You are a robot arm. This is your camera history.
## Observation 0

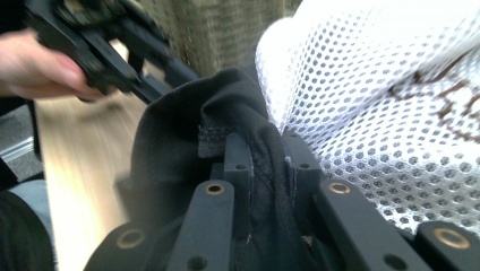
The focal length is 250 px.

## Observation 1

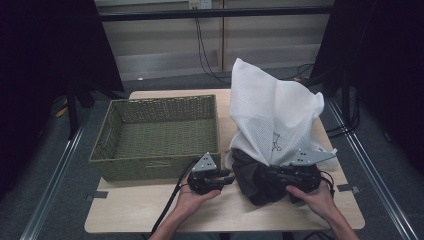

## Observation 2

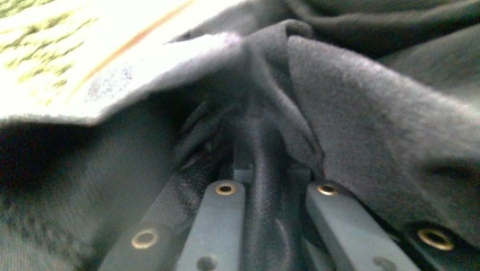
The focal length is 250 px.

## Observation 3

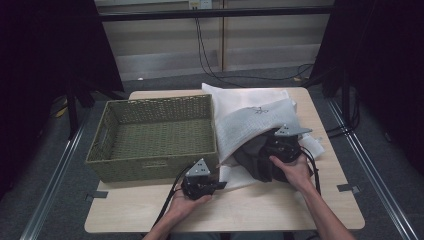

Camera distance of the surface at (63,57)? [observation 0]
About 17.8 cm.
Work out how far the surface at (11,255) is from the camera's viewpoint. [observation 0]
About 25.2 cm.
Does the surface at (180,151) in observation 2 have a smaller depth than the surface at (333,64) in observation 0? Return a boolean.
True
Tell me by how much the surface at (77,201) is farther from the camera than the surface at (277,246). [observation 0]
About 13.7 cm.
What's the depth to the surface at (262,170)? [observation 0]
About 8.4 cm.
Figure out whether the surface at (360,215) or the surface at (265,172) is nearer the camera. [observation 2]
The surface at (360,215).
